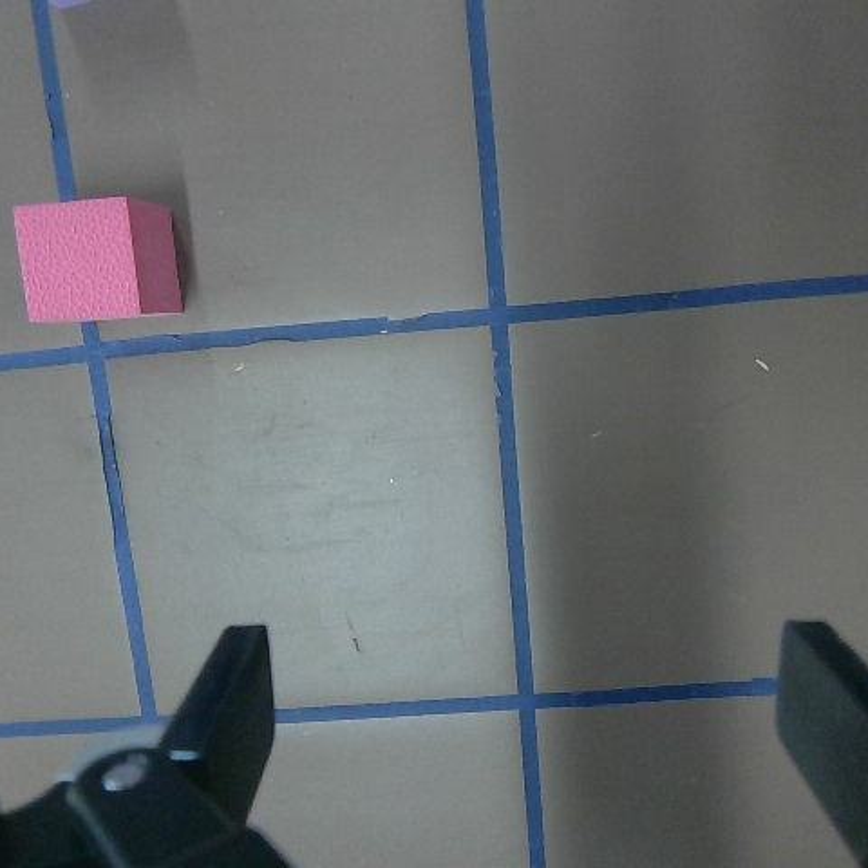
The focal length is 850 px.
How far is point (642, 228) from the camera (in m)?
0.471
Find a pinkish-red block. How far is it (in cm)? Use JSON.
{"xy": [96, 257], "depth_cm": 43.4}
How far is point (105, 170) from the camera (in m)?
0.481
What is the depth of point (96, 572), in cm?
52.5
